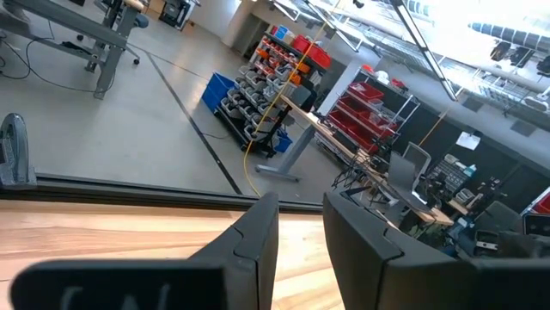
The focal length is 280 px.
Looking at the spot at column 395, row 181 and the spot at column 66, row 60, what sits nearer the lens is the spot at column 395, row 181.
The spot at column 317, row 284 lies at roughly 1.3 feet from the camera.
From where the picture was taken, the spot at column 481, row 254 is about 1.8 feet away.
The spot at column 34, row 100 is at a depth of 6.2 feet.
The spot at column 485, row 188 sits 12.7 feet from the camera.
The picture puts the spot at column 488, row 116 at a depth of 13.4 feet.
